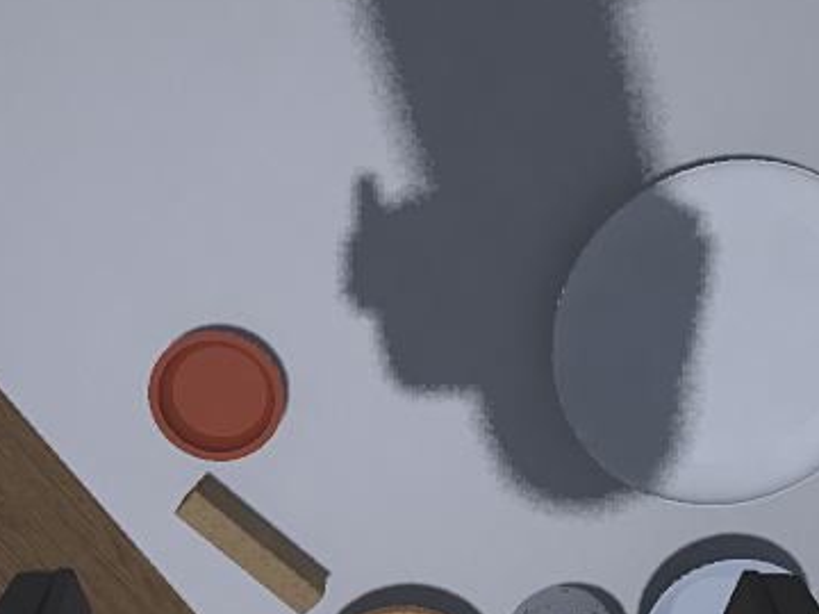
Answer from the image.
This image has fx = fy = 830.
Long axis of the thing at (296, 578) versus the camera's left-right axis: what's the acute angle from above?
About 44 deg.
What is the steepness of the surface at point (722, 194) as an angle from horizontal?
About 15 deg.
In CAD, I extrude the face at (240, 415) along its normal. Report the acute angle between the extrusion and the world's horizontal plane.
About 90 deg.
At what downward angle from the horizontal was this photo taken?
About 80 deg.
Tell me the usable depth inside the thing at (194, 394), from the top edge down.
About 1 cm.
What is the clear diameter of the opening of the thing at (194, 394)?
About 6 cm.
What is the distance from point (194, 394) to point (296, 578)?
About 11 cm.
